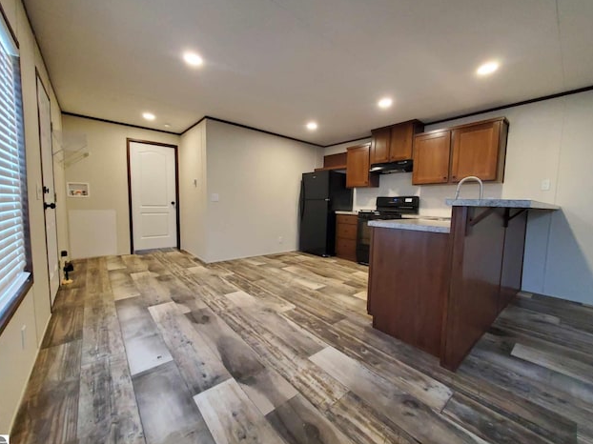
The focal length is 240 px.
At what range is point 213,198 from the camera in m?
4.02

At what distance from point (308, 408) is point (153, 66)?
319 cm

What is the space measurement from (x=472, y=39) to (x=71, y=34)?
3307 mm

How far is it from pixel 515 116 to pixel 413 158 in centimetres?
127

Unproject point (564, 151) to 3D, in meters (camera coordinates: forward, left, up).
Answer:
(2.92, -3.17, 0.84)

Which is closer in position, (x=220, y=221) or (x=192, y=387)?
(x=192, y=387)

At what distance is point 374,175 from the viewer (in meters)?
4.58

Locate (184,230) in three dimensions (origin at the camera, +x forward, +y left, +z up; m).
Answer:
(4.91, 2.26, -0.17)

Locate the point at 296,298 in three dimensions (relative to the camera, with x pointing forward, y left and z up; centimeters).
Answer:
(269, 0, -85)

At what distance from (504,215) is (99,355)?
3.37 m

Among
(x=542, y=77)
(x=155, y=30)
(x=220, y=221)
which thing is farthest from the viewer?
(x=220, y=221)

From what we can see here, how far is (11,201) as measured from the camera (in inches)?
55.5

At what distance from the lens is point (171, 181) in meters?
4.96

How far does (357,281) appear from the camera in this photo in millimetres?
3346

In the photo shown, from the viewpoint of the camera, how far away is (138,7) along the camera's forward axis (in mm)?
1735

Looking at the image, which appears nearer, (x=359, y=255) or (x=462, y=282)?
(x=462, y=282)

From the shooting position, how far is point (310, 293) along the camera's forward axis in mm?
2830

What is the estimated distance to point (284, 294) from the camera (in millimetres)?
2787

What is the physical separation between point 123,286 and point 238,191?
7.26ft

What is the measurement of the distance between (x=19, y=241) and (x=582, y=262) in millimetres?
5211

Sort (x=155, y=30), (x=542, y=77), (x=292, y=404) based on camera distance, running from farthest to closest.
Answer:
(x=542, y=77)
(x=155, y=30)
(x=292, y=404)

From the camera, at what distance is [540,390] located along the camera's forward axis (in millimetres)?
1439

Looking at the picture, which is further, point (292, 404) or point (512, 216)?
point (512, 216)
